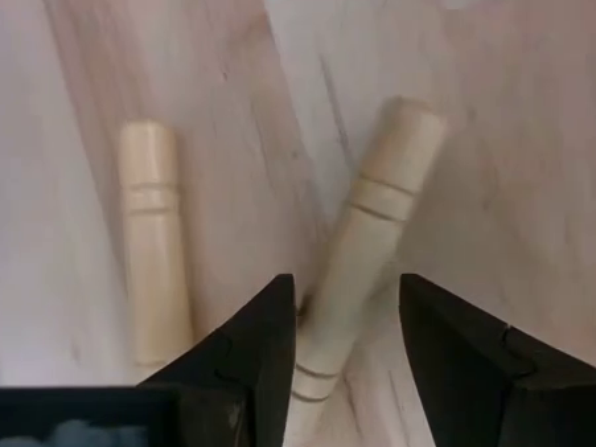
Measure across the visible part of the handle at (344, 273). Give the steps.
Physical size ≈ 1.4 cm
Opposite edges: (324, 265), (373, 285)
Size in the image = sqrt((373 - 324)^2 + (285 - 265)^2) = 53 px
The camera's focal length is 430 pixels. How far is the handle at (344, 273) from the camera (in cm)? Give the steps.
Depth = focal length * physical size / size in the image = 430 * 1.4 / 53 = 11.4 cm
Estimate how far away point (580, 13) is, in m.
0.100
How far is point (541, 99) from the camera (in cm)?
10.4
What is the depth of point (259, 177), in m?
0.125
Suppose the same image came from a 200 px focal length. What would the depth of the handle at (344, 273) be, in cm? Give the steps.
Depth = focal length * physical size / size in the image = 200 * 1.4 / 53 = 5.3 cm
